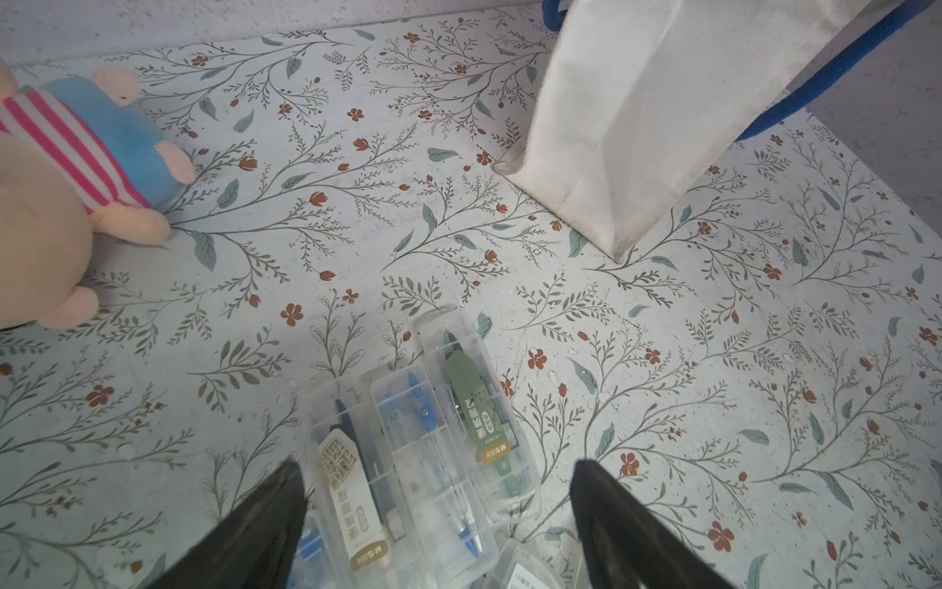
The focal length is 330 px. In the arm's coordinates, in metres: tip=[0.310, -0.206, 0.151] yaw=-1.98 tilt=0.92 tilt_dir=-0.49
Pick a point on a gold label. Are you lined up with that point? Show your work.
Gold label: at (351, 490)
Spot straight below the gripper: (426, 466)
Gap right in the image: about -0.044 m
Gap up in the image: about -0.011 m
Image right, in the arm's axes = (cos(yaw), sin(yaw)) = (cos(-1.98), sin(-1.98)) = (-0.398, -0.917)
Image up, in the arm's axes = (-sin(yaw), cos(yaw)) = (0.917, -0.398)
Move = gap right * image right + gap up * image up = -0.044 * (-0.398, -0.917) + (-0.011) * (0.917, -0.398) = (0.007, 0.045) m
New position = tip + move = (0.310, -0.206) + (0.007, 0.045) = (0.317, -0.161) m
Length of the move = sqrt(0.007^2 + 0.045^2) = 0.046 m
Lined up (within 0.02 m)? 0.046 >= 0.02, so no
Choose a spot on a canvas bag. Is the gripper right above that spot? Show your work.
Canvas bag: at (627, 117)
Spot straight below the gripper: (426, 466)
Gap right in the image: about 0.133 m
Gap up in the image: about 0.213 m
Image right, in the arm's axes = (cos(yaw), sin(yaw)) = (cos(-1.98), sin(-1.98)) = (-0.398, -0.917)
Image up, in the arm's axes = (-sin(yaw), cos(yaw)) = (0.917, -0.398)
Move = gap right * image right + gap up * image up = 0.133 * (-0.398, -0.917) + 0.213 * (0.917, -0.398) = (0.142, -0.207) m
New position = tip + move = (0.310, -0.206) + (0.142, -0.207) = (0.452, -0.413) m
Length of the move = sqrt(0.142^2 + (-0.207)^2) = 0.251 m
Lined up (within 0.02 m)? 0.251 >= 0.02, so no
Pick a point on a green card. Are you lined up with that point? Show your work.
Green card: at (479, 407)
Spot straight below the gripper: (426, 466)
Gap right in the image: about 0.034 m
Gap up in the image: about 0.034 m
Image right, in the arm's axes = (cos(yaw), sin(yaw)) = (cos(-1.98), sin(-1.98)) = (-0.398, -0.917)
Image up, in the arm's axes = (-sin(yaw), cos(yaw)) = (0.917, -0.398)
Move = gap right * image right + gap up * image up = 0.034 * (-0.398, -0.917) + 0.034 * (0.917, -0.398) = (0.018, -0.045) m
New position = tip + move = (0.310, -0.206) + (0.018, -0.045) = (0.328, -0.251) m
Length of the move = sqrt(0.018^2 + (-0.045)^2) = 0.048 m
Lined up (within 0.02 m)? 0.048 >= 0.02, so no
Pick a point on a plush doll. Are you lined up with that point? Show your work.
Plush doll: at (61, 169)
Spot straight below the gripper: (426, 466)
Gap right in the image: about -0.237 m
Gap up in the image: about 0.159 m
Image right, in the arm's axes = (cos(yaw), sin(yaw)) = (cos(-1.98), sin(-1.98)) = (-0.398, -0.917)
Image up, in the arm's axes = (-sin(yaw), cos(yaw)) = (0.917, -0.398)
Move = gap right * image right + gap up * image up = -0.237 * (-0.398, -0.917) + 0.159 * (0.917, -0.398) = (0.240, 0.154) m
New position = tip + move = (0.310, -0.206) + (0.240, 0.154) = (0.550, -0.052) m
Length of the move = sqrt(0.240^2 + 0.154^2) = 0.285 m
Lined up (within 0.02 m)? 0.285 >= 0.02, so no
